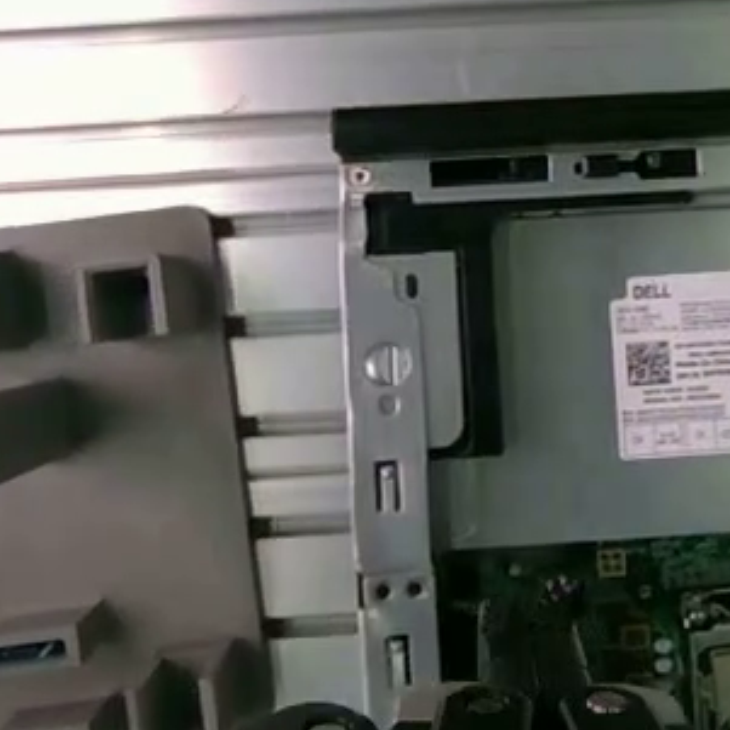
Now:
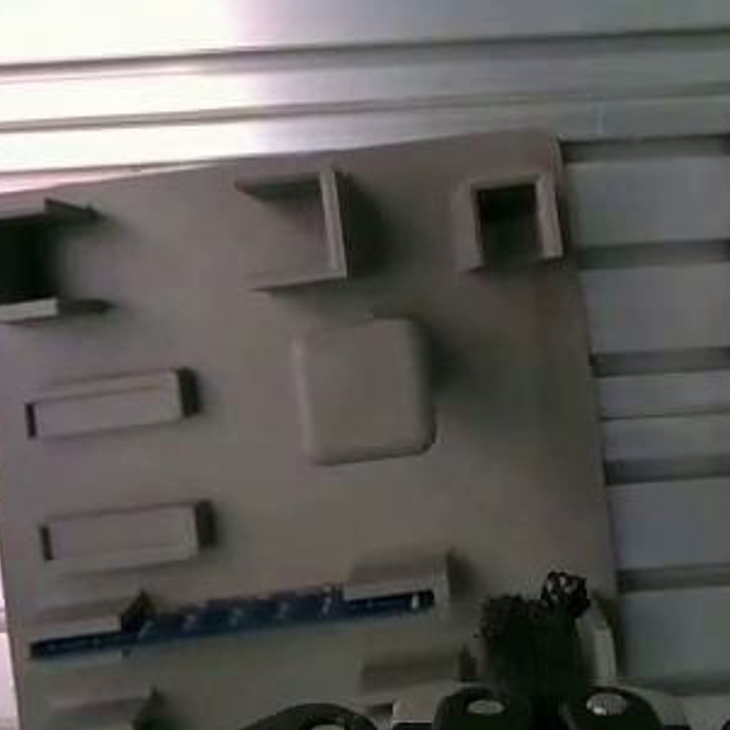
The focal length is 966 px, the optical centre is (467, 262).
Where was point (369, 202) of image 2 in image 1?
[29, 277]
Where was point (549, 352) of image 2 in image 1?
[194, 417]
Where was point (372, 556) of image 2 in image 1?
[28, 605]
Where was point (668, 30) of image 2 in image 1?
[315, 114]
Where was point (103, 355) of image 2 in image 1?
out of view
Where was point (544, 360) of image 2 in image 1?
[190, 424]
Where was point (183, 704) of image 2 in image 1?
out of view
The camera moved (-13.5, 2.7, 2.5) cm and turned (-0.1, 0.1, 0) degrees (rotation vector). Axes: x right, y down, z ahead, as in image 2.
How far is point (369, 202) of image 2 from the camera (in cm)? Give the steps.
Same point in image 1: (29, 277)
Lens distortion: small
Without the rotation = (29, 277) rotated by (0.1, -0.1, 0) degrees = (27, 275)
Disparity in x = 27 - 369 = -342 px
Pixels from centre = 27 - 467 = -440 px
Depth = (focal length × move right - pixels from centre × move ahead) / disparity = (966 × (-13.5) - (-440) × 2.5) / (-342) = (-13041 - (-1100)) / (-342) = -11941 / (-342) = 34.9 cm
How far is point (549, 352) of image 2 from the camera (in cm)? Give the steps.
Same point in image 1: (194, 417)
Lens distortion: small
Without the rotation = (194, 417) rotated by (0.1, -0.1, 0) degrees = (192, 415)
Disparity in x = 192 - 549 = -357 px
Pixels from centre = 192 - 467 = -275 px
Depth = (focal length × move right - pixels from centre × move ahead) / disparity = (966 × (-13.5) - (-275) × 2.5) / (-357) = (-13041 - (-687.5)) / (-357) = -12353.5 / (-357) = 34.6 cm
